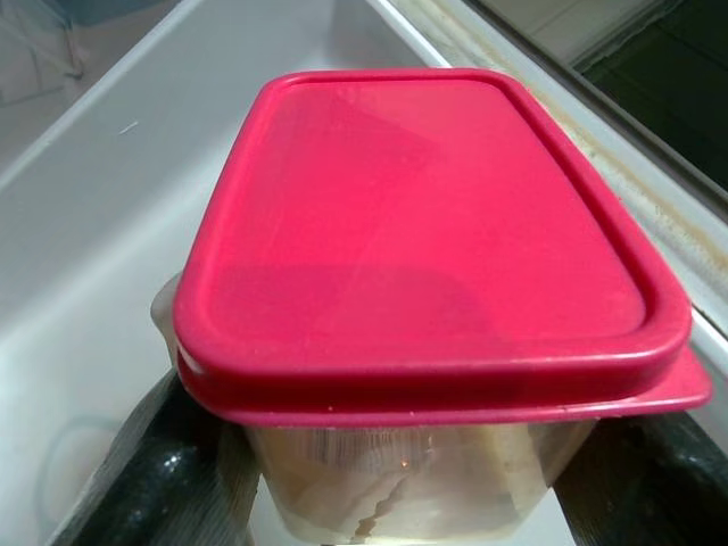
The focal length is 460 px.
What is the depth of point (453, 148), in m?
0.078
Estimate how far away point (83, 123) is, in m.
0.214
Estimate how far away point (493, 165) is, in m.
0.074
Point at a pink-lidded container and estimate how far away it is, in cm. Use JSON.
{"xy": [421, 296], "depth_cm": 5.7}
